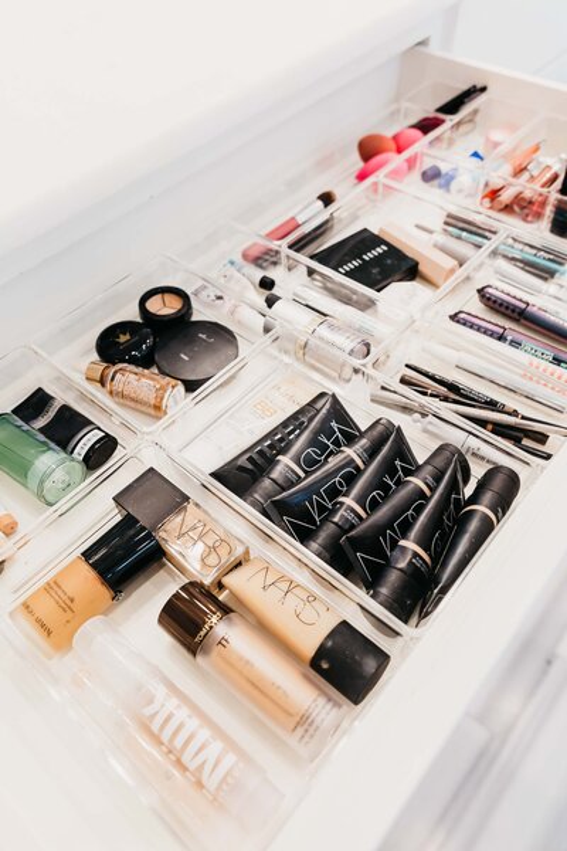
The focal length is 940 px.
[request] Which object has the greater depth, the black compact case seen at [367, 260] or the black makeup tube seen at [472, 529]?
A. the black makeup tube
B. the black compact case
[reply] B
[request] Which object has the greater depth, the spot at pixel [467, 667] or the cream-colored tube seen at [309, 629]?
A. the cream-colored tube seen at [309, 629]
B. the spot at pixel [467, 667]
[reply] A
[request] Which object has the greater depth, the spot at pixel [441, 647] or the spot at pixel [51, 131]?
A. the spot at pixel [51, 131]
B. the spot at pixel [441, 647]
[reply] A
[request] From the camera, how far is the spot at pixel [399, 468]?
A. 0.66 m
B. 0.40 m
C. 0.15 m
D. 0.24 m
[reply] A
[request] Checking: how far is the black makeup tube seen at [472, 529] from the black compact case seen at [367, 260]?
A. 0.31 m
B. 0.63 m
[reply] A
